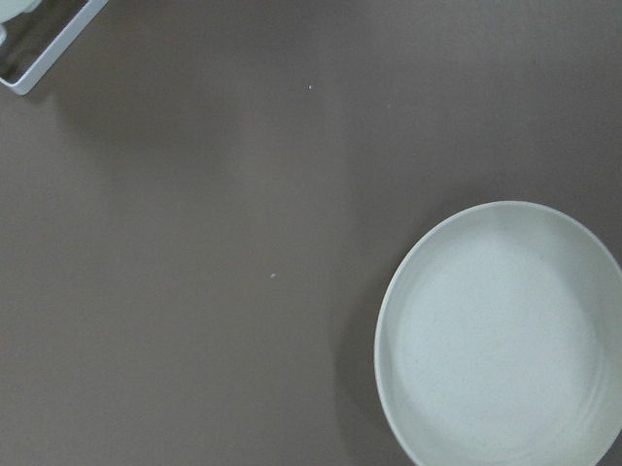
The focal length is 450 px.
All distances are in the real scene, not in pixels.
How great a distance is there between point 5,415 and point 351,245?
9.26 inches

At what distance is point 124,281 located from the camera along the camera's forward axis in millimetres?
285

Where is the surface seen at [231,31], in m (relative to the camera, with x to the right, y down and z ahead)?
(-0.054, -0.140, 0.309)

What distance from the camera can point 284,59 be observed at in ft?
1.032

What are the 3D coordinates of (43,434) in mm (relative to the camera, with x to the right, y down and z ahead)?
(-160, 119, 269)

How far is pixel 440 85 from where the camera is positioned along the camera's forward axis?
0.336 meters

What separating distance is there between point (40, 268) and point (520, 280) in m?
0.324

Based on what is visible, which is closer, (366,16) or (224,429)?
(224,429)

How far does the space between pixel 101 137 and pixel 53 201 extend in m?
0.050

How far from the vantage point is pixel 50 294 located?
10.84 inches

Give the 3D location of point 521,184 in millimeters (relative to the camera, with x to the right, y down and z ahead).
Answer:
(160, -39, 344)

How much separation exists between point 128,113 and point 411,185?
0.650 feet

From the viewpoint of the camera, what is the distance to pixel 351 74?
323 mm

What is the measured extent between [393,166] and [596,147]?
0.172 m

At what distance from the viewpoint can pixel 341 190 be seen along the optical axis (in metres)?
0.316

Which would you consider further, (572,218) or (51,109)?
(572,218)

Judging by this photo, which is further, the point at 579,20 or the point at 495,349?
the point at 579,20

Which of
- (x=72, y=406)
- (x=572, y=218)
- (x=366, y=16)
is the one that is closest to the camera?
(x=72, y=406)

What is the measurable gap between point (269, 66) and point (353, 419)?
0.816ft

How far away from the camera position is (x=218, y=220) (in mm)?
299

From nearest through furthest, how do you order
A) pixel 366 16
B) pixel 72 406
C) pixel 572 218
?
1. pixel 72 406
2. pixel 366 16
3. pixel 572 218

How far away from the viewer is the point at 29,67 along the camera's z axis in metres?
0.281

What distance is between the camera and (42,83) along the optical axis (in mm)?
283
